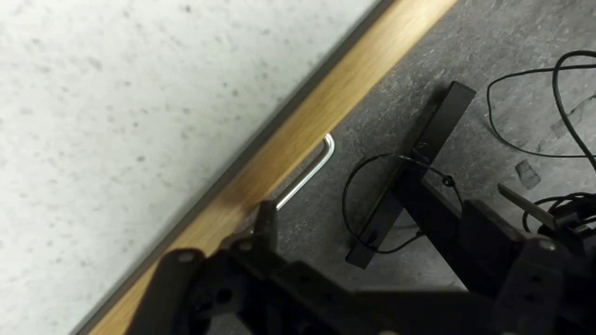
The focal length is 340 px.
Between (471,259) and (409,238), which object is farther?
(409,238)

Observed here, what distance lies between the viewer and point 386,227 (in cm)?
104.9

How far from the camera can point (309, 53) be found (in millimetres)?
100

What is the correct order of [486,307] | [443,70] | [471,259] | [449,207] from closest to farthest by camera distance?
1. [486,307]
2. [471,259]
3. [449,207]
4. [443,70]

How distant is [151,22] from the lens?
0.310 ft

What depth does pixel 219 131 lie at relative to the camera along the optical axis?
0.346 feet

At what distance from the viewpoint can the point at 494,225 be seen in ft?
0.435

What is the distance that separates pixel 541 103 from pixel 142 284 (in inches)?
47.29

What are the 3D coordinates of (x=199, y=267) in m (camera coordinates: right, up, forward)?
(-0.030, -0.030, 0.104)

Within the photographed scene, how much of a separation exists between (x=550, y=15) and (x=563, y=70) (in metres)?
0.165

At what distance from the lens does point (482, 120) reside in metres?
1.017

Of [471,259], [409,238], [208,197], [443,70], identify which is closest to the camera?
[208,197]

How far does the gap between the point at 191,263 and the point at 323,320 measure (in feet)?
0.154

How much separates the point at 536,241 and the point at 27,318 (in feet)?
0.600

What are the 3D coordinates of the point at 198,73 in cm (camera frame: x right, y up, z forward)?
(-3.0, 2.8, 10.0)

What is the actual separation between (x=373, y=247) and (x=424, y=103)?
0.462m

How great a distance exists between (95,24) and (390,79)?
0.947 meters

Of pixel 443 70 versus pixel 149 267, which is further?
pixel 443 70

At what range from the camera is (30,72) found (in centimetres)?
9.7

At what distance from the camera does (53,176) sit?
4.23 inches

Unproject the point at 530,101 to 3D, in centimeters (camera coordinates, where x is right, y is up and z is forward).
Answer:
(68.0, 19.8, 100.8)

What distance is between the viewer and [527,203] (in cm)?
44.0
